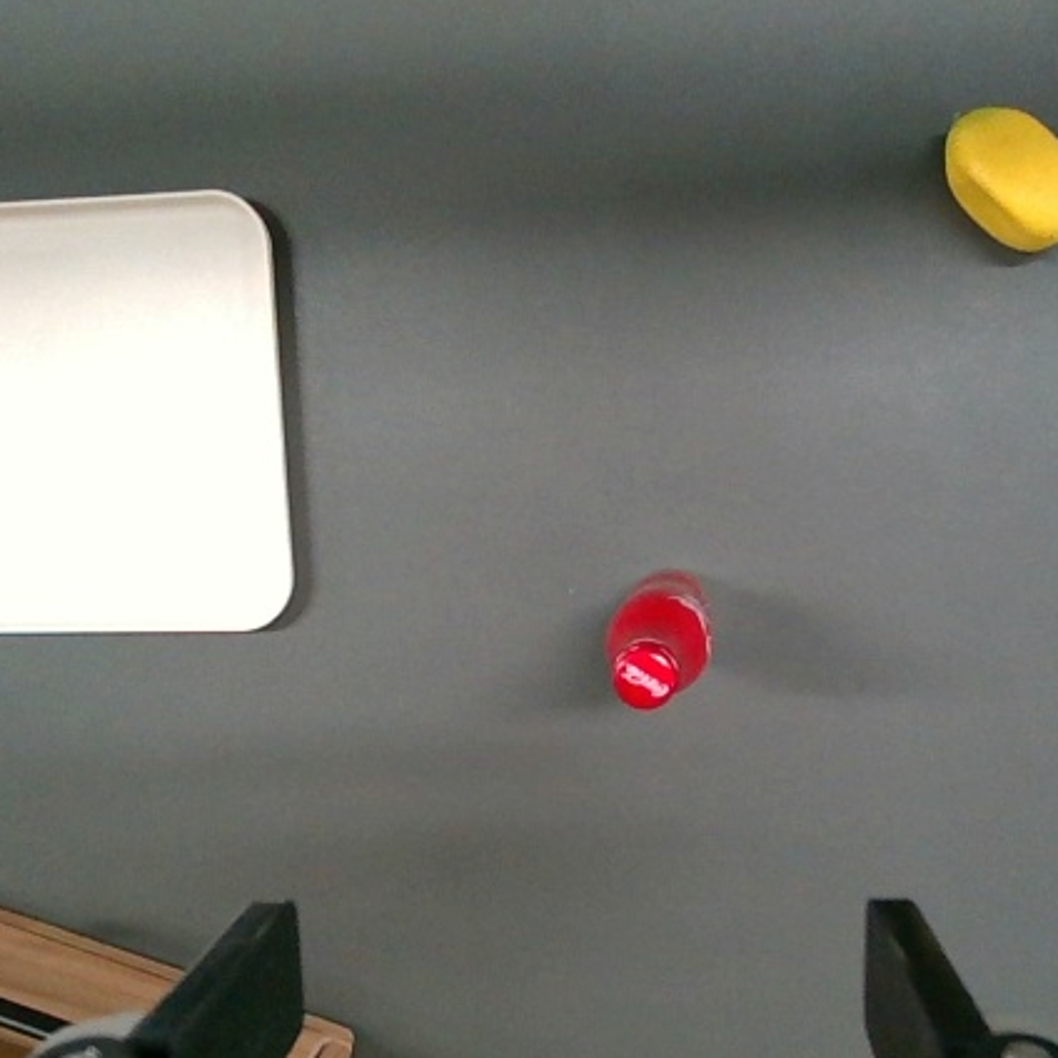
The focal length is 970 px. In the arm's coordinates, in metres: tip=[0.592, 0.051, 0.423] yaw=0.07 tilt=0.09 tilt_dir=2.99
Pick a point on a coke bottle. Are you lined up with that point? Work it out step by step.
Coke bottle: at (657, 642)
Spot straight below the gripper: (666, 643)
Error right in the image ~ -0.004 m
Error up in the image ~ 0.000 m
Image right, in the arm's axes = (cos(yaw), sin(yaw)) = (cos(0.07), sin(0.07)) = (0.998, 0.070)
Image up, in the arm's axes = (-sin(yaw), cos(yaw)) = (-0.070, 0.998)
Move = error right * image right + error up * image up = -0.004 * (0.998, 0.070) + 0.000 * (-0.070, 0.998) = (-0.004, 0.000) m
Target = tip + move = (0.592, 0.051) + (-0.004, 0.000) = (0.588, 0.051) m
Distance to move = sqrt((-0.004)**2 + 0.000**2) = 0.004 m
Lined up (within 0.02 m)? 0.004 < 0.02, so yes
